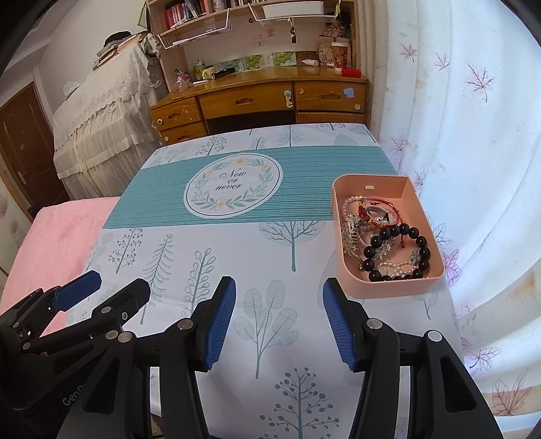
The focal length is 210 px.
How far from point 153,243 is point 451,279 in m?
0.554

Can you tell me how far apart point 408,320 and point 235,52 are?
1.669m

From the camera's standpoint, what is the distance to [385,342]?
6.0 cm

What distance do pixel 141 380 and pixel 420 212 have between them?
33.4cm

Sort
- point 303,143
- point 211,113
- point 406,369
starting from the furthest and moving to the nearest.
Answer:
point 211,113, point 303,143, point 406,369

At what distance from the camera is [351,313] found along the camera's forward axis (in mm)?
81

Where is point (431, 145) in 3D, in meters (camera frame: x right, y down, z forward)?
(0.394, -0.190, 0.389)

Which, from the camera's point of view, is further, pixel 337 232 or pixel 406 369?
pixel 337 232

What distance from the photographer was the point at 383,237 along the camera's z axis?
235 mm

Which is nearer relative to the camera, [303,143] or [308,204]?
[308,204]

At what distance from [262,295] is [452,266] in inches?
17.77

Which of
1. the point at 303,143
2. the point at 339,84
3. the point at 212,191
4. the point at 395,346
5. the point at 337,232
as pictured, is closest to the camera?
the point at 395,346

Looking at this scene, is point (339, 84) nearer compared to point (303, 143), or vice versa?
point (303, 143)

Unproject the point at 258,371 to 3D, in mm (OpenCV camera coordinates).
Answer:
(-14, 164, 187)

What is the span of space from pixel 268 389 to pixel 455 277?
35.4 centimetres

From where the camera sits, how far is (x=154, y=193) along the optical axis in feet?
1.458

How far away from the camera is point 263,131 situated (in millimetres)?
560

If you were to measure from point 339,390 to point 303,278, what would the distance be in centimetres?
14.5

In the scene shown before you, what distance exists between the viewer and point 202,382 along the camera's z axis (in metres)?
0.181

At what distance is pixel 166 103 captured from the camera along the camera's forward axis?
96.3cm

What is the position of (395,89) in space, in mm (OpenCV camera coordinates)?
(392, -425, 499)

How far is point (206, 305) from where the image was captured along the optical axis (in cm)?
9.0

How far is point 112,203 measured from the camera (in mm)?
695
